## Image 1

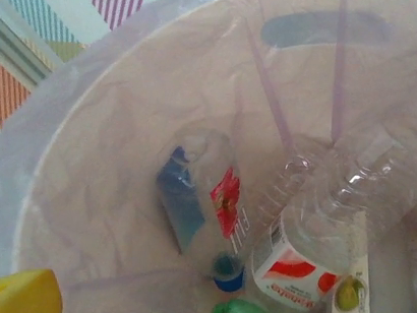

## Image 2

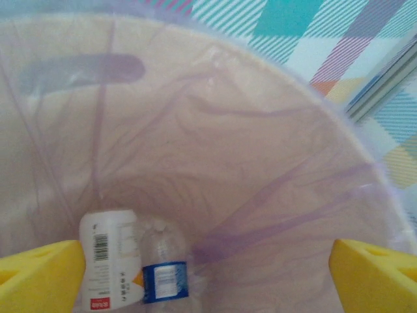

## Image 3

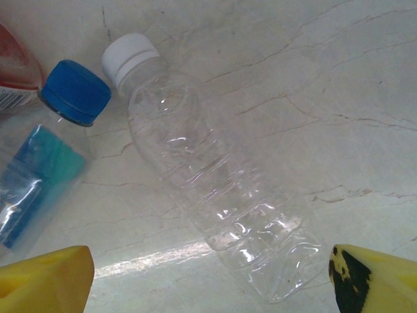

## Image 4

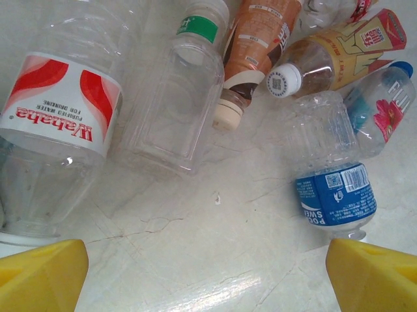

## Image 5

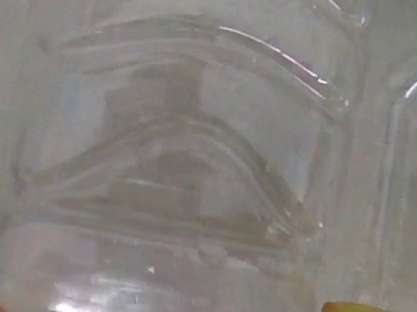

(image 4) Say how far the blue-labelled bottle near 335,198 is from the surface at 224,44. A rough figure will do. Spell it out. Seven inches.
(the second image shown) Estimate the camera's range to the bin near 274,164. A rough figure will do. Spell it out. Eight inches.
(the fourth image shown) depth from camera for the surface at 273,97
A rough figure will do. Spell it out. Eleven inches.
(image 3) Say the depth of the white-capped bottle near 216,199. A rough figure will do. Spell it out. Seven inches.
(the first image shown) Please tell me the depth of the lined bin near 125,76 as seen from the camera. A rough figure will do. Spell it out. Ten inches.
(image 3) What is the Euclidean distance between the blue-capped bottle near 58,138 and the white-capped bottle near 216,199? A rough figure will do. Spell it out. Four inches.
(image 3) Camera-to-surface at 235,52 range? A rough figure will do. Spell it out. Six inches.
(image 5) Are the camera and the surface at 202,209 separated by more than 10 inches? Nope.
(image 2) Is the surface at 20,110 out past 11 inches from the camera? Nope.
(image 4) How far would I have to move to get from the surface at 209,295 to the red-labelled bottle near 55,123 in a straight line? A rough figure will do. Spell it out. Seven inches.
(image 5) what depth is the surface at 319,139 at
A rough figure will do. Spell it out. Six inches.
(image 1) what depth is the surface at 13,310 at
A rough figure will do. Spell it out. Three inches.
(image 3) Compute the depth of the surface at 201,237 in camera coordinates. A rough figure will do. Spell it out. Seven inches.
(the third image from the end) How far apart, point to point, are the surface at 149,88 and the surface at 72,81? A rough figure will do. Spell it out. Two inches.
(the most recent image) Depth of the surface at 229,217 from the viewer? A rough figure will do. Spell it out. Six inches.
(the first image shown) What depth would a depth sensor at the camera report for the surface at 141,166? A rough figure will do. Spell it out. Twelve inches.
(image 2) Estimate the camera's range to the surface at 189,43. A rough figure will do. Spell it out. Seven inches.
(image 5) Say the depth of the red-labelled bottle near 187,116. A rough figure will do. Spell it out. Five inches.
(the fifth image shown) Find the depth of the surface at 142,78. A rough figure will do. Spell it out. Five inches.
